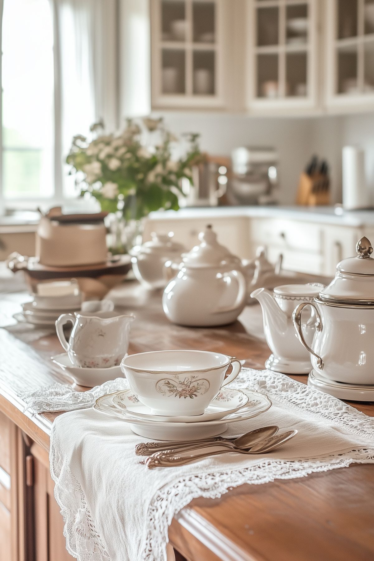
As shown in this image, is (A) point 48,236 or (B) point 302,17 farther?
(B) point 302,17

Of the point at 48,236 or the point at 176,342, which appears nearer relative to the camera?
the point at 176,342

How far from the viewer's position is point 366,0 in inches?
145

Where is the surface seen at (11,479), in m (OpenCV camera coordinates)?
(-0.29, 0.33, 1.09)

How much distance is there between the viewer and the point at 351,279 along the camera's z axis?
0.87m

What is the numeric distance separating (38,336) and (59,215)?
392mm

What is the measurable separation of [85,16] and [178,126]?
2.97ft

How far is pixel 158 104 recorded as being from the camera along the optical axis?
12.9ft

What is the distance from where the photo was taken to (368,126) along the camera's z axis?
4.22m

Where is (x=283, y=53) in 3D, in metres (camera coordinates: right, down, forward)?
(0.60, -1.42, 4.07)

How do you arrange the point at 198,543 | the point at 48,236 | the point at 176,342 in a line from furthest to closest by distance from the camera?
the point at 48,236, the point at 176,342, the point at 198,543

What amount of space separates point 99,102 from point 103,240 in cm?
283

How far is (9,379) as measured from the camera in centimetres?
100

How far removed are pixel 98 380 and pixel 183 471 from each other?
1.18 feet

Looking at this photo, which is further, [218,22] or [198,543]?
[218,22]

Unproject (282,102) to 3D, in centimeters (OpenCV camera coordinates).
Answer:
(59, -110, 404)

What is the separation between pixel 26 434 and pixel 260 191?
3581mm

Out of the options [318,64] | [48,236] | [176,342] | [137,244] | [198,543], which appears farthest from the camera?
[318,64]

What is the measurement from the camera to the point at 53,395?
90 cm

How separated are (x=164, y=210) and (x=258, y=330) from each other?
750mm

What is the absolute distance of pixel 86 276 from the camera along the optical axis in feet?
4.98

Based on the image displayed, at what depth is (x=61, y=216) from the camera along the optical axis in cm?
157

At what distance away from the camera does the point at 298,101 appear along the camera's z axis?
3996 mm
